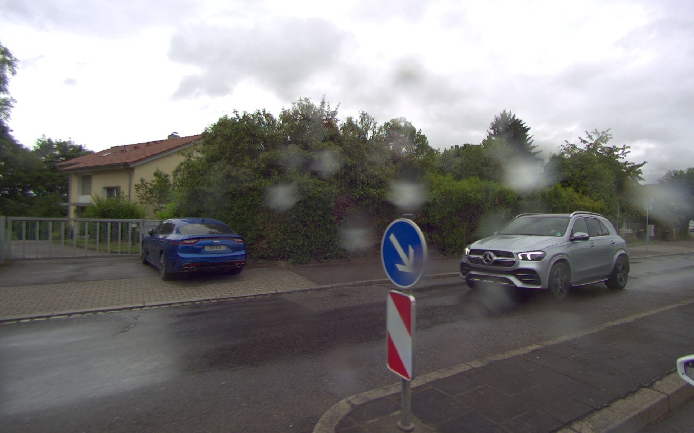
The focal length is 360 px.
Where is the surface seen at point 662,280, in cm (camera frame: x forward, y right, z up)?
(906, 795, -150)

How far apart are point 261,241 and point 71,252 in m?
7.44

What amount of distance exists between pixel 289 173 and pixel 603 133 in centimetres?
4006

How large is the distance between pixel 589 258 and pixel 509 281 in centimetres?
201

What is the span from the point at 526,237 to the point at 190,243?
7.12 m

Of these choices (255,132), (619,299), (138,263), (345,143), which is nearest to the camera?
(619,299)

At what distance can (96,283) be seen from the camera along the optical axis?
7362 mm

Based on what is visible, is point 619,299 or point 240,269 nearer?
point 619,299

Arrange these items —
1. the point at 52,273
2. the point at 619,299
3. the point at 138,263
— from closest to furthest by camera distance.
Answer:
the point at 619,299, the point at 52,273, the point at 138,263

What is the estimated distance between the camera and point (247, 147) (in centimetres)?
1146

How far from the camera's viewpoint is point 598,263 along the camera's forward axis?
800cm

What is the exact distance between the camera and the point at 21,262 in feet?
31.3

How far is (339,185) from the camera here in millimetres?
11308

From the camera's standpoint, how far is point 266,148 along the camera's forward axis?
11.4 meters

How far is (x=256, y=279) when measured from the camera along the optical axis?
27.5 feet

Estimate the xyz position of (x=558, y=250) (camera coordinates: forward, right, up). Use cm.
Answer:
(696, 408, -58)

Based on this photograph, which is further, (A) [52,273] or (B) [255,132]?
(B) [255,132]

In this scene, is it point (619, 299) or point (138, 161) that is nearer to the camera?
point (619, 299)

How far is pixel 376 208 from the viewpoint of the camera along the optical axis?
1216 centimetres

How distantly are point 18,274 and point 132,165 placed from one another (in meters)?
18.0

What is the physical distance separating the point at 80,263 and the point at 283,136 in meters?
6.99

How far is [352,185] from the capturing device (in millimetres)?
11653

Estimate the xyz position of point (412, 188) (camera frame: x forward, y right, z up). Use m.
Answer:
(13.18, 2.31, 1.11)
